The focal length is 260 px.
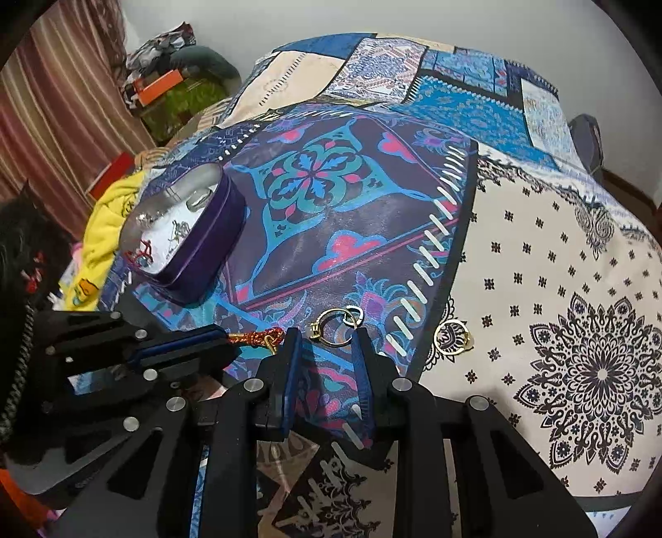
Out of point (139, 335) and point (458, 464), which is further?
point (139, 335)

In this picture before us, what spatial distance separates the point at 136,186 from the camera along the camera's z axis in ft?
1.334

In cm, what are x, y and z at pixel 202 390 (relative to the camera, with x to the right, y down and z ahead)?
(-6.6, 6.3, 11.8)

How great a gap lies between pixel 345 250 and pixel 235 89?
1.835 metres

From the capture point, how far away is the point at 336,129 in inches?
7.37

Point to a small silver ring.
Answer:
[337,326]

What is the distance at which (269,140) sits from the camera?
207mm

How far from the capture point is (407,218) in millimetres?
139

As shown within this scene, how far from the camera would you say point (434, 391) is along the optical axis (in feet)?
0.341

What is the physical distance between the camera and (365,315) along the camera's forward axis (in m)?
0.131

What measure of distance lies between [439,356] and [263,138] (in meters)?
0.227

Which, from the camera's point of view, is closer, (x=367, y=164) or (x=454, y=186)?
(x=454, y=186)

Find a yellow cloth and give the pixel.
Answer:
[103, 223]

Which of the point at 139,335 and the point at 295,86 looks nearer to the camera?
the point at 139,335

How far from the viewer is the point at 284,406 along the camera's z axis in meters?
0.071

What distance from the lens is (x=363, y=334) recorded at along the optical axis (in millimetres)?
112

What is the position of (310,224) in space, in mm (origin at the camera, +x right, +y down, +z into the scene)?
(-8, -31, 156)

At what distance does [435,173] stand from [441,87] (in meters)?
0.392

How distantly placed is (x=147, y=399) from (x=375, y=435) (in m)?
0.094
